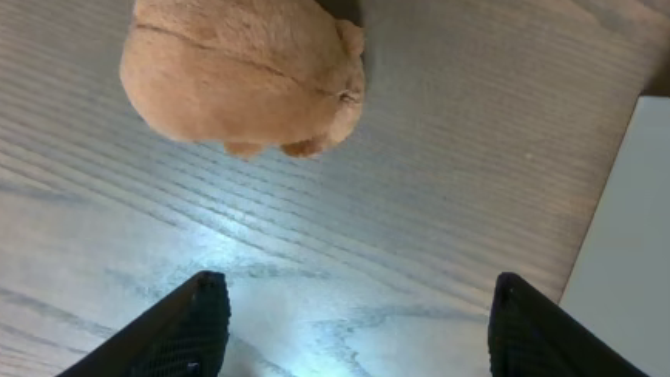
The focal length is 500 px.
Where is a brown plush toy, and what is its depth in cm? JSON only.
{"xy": [243, 74], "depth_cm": 18.7}
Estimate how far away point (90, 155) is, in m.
0.274
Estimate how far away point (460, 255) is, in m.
0.293
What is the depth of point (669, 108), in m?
0.262
